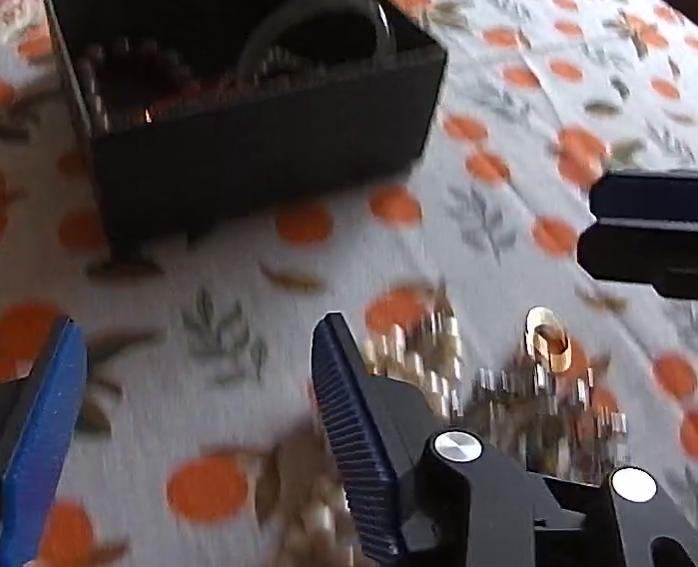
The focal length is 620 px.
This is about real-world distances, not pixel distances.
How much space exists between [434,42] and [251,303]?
0.364 feet

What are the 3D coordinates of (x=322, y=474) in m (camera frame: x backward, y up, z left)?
(-0.166, -0.053, 0.006)

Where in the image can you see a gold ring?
(549,342)

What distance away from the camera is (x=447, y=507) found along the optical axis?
0.079 metres

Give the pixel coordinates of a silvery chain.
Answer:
[522, 387]

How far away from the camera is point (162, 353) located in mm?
182

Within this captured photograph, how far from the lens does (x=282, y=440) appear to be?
173mm

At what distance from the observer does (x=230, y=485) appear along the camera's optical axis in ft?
0.532

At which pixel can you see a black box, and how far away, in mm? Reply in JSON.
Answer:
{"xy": [263, 158], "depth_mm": 197}

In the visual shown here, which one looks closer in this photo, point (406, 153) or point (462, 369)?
point (462, 369)

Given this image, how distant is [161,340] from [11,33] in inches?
30.39

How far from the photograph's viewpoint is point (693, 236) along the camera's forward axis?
0.140 m

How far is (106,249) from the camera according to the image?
201 mm

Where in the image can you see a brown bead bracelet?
(133,73)

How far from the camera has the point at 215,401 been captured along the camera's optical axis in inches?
6.95

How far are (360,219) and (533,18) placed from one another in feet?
0.699

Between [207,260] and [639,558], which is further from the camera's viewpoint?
[207,260]

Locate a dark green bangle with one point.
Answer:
(318, 28)

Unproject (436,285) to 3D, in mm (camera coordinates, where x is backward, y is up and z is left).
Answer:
(-214, -1, -31)

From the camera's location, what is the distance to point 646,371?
204 millimetres

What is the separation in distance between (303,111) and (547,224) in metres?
0.113

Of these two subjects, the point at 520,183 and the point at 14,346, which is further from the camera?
the point at 520,183
